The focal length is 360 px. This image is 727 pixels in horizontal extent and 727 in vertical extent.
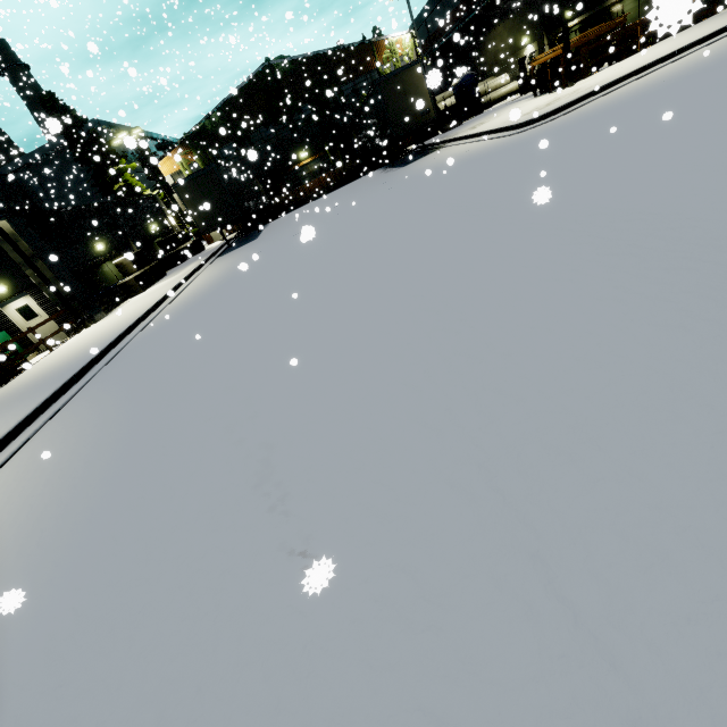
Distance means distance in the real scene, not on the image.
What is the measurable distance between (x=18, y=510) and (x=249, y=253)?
14099 millimetres

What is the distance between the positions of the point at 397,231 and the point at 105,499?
24.8 ft

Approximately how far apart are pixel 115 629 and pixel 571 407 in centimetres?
350

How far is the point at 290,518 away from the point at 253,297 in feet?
24.3

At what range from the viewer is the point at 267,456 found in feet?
11.2

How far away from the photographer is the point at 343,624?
193cm

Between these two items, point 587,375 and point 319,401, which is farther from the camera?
point 319,401

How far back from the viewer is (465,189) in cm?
941

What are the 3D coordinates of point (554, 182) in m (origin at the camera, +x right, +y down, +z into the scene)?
(3.56, -3.37, 6.77)

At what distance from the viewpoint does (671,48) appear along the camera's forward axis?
13.3m

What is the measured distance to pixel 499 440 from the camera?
97.9 inches

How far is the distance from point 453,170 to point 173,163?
29.7 meters

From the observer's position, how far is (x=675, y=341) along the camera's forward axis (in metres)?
2.57

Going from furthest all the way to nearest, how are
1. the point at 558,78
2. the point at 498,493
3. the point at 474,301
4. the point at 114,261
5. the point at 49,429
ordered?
1. the point at 114,261
2. the point at 558,78
3. the point at 49,429
4. the point at 474,301
5. the point at 498,493

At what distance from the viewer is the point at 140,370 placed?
7.85m

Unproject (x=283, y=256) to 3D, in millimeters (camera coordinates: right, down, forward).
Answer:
(-2747, -3682, 12469)

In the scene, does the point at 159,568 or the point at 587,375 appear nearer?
the point at 587,375

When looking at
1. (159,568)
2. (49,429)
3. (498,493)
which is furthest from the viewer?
(49,429)

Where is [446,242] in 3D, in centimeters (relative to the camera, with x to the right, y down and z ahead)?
(148, -215, 645)

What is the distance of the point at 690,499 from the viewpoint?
1750 mm

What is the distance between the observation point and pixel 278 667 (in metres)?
1.90

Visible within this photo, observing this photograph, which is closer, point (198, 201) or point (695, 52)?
point (695, 52)

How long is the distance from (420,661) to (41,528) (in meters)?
4.56
